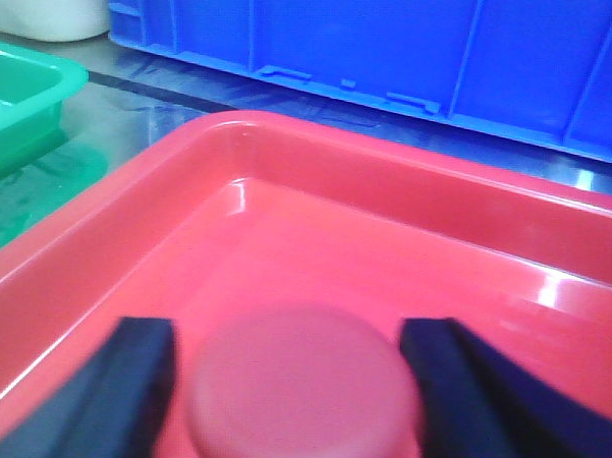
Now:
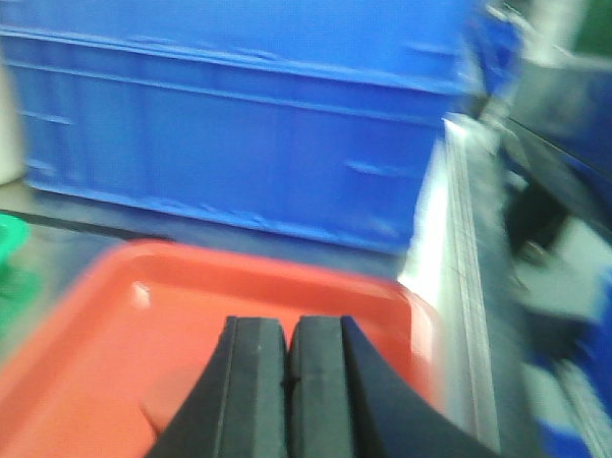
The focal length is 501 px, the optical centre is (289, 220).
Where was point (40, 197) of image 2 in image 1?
[123, 58]
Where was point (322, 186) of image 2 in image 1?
[553, 43]
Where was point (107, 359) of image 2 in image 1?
[167, 278]
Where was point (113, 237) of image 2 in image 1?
[207, 111]
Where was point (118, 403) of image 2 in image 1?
hidden
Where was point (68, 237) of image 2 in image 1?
[146, 105]
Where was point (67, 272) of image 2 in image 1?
[136, 146]
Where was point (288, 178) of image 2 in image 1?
[492, 27]
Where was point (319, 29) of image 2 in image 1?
out of view
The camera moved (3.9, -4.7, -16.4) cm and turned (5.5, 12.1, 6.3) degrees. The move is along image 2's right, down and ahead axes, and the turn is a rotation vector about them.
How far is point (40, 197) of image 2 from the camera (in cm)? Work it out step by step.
Same point in image 1: (123, 58)
Lens distortion: small
Without the rotation = (123, 58) rotated by (-5.5, -12.1, -6.3) degrees = (-15, 123)
Parallax in y = 123 - 197 = -74 px
Pixels from centre = 123 - 220 = -97 px
Depth = (focal length * move down - pixels from centre * move ahead) / parallax = (501 * (-4.7) - (-97) * (-16.4)) / (-74) = (-2354.7 - 1590.8) / (-74) = -3945.5 / (-74) = 53.3 cm
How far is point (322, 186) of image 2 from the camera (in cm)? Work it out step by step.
Same point in image 1: (553, 43)
Lens distortion: small
Without the rotation = (553, 43) rotated by (-5.5, -12.1, -6.3) degrees = (409, 87)
Parallax in y = 87 - 186 = -99 px
Pixels from centre = 87 - 220 = -133 px
Depth = (focal length * move down - pixels from centre * move ahead) / parallax = (501 * (-4.7) - (-133) * (-16.4)) / (-99) = (-2354.7 - 2181.2) / (-99) = -4535.9 / (-99) = 45.8 cm
